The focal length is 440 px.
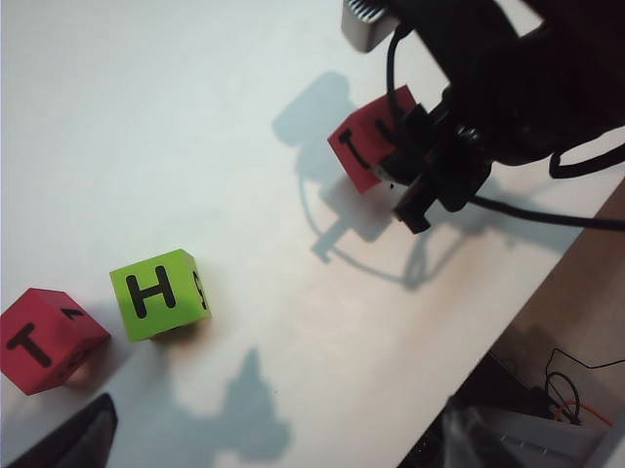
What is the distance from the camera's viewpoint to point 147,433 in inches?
13.25

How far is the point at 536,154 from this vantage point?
222 millimetres

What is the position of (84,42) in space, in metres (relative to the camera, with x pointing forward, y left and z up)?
(0.390, 0.207, 0.169)

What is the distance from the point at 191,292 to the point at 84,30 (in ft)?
0.862

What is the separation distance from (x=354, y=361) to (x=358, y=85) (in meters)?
0.247

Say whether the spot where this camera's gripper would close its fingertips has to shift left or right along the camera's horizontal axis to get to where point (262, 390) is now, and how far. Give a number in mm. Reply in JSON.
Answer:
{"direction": "left", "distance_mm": 37}

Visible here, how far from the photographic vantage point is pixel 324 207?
38.4 centimetres

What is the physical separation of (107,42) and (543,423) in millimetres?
748

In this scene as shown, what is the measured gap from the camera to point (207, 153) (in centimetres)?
38.3

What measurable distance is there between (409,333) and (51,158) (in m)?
0.331

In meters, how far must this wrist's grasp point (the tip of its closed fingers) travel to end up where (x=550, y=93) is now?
0.175

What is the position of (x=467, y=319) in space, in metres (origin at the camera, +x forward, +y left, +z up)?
(0.378, -0.125, -0.072)

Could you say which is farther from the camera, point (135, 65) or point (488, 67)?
point (135, 65)

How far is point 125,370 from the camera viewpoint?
0.343 meters

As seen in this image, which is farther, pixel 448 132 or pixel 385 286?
pixel 385 286

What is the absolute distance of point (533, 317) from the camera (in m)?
1.169

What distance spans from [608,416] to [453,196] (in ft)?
4.000

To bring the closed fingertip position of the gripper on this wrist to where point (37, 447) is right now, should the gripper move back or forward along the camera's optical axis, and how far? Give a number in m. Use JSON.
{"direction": "back", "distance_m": 0.018}

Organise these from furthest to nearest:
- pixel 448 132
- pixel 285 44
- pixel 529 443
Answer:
pixel 529 443 > pixel 285 44 > pixel 448 132

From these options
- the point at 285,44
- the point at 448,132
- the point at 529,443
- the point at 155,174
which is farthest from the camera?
the point at 529,443

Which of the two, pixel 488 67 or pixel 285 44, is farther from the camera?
pixel 285 44

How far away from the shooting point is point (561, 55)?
179mm

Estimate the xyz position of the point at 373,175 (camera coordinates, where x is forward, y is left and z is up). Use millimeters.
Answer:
(324, -39, 44)

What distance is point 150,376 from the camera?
344 mm

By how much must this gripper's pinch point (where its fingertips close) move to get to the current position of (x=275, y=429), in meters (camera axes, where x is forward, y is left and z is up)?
(0.251, 0.026, -0.113)

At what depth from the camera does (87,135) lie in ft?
1.230

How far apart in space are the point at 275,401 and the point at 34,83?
13.18 inches
